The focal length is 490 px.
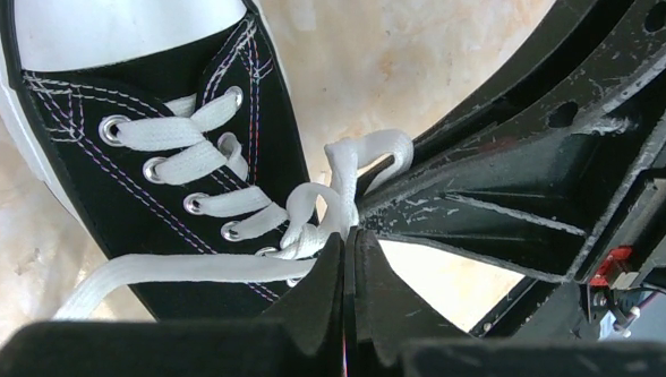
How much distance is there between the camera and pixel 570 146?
153 millimetres

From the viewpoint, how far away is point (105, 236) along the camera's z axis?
0.517 feet

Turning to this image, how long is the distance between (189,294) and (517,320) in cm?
30.7

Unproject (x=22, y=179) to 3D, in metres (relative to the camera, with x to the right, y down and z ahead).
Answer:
(-0.103, -0.003, 0.165)

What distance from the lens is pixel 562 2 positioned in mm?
151

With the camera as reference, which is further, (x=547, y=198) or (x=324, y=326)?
(x=547, y=198)

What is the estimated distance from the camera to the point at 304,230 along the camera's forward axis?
6.74 inches

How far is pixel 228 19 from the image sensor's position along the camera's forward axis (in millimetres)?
159

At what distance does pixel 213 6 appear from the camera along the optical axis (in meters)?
0.154

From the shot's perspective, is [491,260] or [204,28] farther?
[491,260]

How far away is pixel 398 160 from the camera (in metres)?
0.169

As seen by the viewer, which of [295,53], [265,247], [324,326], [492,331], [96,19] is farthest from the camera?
[492,331]

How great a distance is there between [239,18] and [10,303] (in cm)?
12.5

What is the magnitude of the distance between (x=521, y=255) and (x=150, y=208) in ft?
0.423

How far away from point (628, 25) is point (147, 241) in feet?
0.516

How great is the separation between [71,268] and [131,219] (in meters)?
0.043

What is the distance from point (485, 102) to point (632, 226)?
60mm

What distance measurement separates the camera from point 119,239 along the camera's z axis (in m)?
0.159

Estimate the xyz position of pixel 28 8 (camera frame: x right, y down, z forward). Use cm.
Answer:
(-7.8, -4.6, 12.7)

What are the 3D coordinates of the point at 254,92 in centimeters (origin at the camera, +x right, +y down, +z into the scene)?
(-2.8, -3.4, 17.5)

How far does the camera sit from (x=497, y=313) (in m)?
0.378

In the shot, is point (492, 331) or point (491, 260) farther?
point (492, 331)

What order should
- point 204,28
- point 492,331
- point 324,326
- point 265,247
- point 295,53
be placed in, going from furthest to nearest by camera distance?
point 492,331, point 295,53, point 265,247, point 204,28, point 324,326
